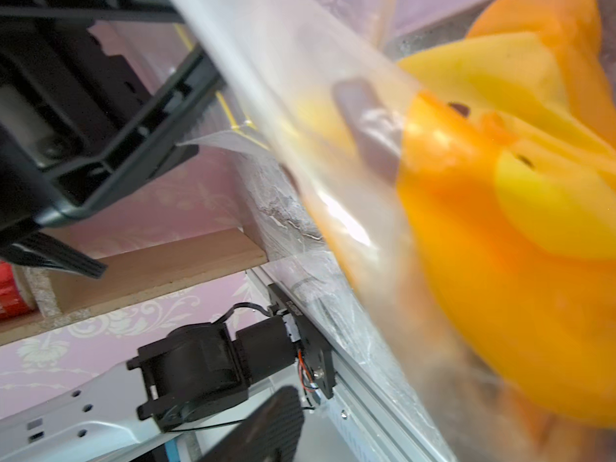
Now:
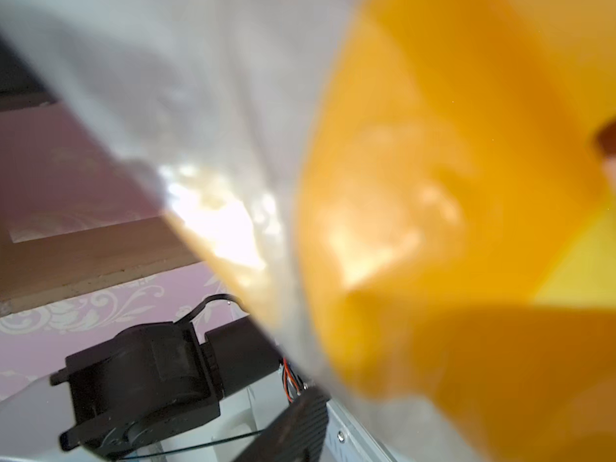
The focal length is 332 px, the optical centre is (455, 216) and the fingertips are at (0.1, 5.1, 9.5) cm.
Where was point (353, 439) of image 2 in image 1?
[353, 415]
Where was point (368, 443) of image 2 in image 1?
[364, 416]
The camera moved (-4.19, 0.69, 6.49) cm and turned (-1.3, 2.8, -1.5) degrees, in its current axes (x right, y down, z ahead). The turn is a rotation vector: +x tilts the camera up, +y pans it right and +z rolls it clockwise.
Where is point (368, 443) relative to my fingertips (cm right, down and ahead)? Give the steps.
In image 1: (364, 416)
Lens distortion: small
Without the rotation = (364, 416) rotated by (1.3, -2.8, 1.5) degrees = (342, 406)
Disparity in y = 406 − 443 = -37 px
Pixels from centre = 406 − 216 = 190 px
Depth = (focal length × move down − pixels from centre × move ahead) ÷ disparity = (332 × 0.69 − 190 × 6.49) ÷ (-37) = (229.08 − 1233.1) ÷ (-37) = -1004.02 ÷ (-37) = 27.1 cm
Right of the camera ≈ -7.1 cm
Down from the camera ≈ 17.4 cm
Offset = (right, down, depth) − fingertips = (-7.1, 17.4, 27.1) − (0.1, 5.1, 9.5) = (-7.2, 12.3, 17.6) cm
Would closing now pinch that exact spot? no
